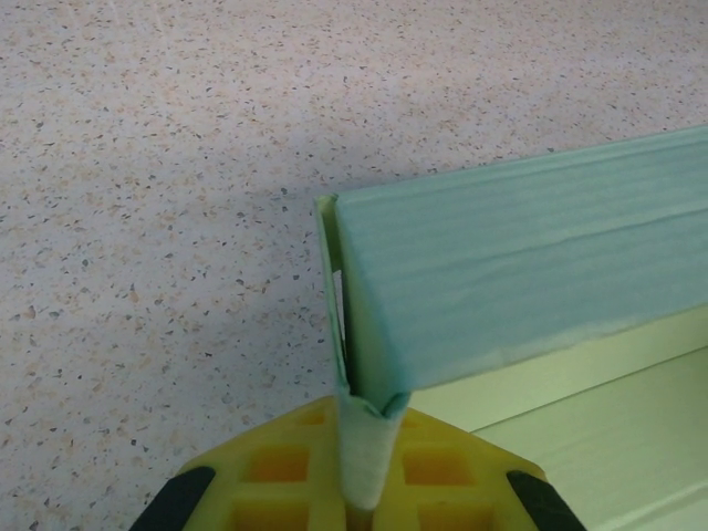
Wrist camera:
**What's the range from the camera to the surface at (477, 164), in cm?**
Approximately 25.6 cm.

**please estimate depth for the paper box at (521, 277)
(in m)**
Close to 0.059 m.

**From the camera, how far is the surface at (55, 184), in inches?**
Around 8.4 in.

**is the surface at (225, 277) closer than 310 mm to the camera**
yep

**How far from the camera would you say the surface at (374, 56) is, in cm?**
I'd estimate 29.8 cm.

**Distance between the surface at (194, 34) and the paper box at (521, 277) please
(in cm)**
Close to 30.6 cm.

